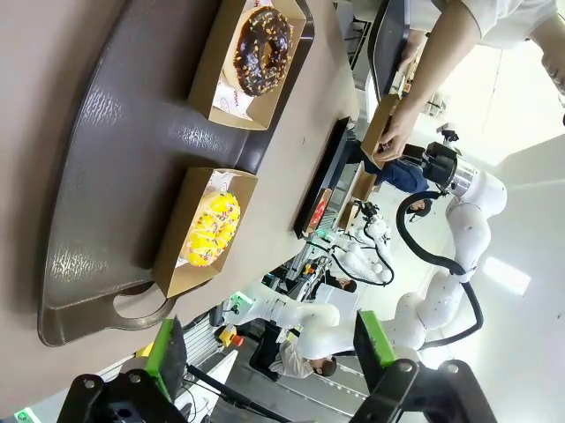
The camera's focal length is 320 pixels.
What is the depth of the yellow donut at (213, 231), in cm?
38.1
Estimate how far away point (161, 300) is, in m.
0.383
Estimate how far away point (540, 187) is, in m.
2.609
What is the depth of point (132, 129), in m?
0.227
